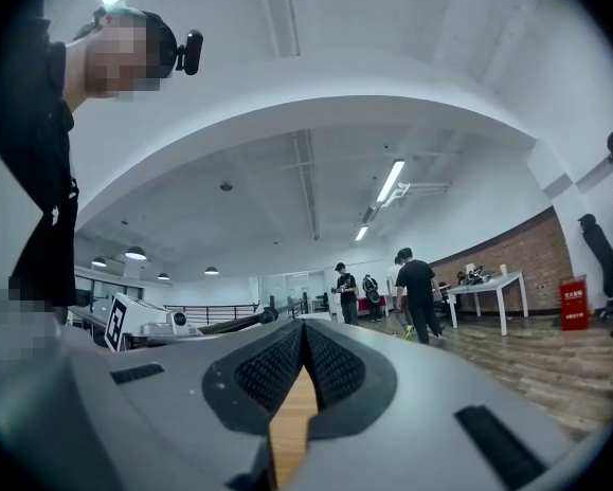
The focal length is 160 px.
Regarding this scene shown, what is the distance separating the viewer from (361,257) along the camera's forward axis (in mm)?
5765

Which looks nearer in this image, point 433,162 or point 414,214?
point 433,162

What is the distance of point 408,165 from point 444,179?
1025 mm

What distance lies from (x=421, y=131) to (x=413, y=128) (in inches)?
7.56

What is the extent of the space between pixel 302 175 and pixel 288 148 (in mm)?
627

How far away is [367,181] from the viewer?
3.447 metres

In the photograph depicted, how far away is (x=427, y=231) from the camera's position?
3.732 meters

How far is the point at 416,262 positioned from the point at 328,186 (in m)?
2.468

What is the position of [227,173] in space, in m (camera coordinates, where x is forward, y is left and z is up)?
(2.718, 1.526, 1.397)

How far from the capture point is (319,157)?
273.1cm

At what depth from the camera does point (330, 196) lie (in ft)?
12.909

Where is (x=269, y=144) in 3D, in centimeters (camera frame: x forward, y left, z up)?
(233.8, 60.8, 167.5)

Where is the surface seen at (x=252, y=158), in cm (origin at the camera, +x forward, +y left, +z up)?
(254.5, 95.8, 155.8)

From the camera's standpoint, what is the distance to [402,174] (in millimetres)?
3000

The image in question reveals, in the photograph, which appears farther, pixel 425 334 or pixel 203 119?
pixel 425 334

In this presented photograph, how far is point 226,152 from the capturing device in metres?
2.303

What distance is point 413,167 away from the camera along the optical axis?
9.138ft

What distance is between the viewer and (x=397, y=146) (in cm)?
242.9

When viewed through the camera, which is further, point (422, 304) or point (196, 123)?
point (422, 304)

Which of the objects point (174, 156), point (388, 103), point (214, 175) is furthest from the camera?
point (214, 175)

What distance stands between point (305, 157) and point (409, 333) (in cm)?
397.8

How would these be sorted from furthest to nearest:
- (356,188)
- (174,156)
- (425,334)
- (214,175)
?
(356,188), (214,175), (425,334), (174,156)

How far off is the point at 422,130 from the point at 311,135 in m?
1.922
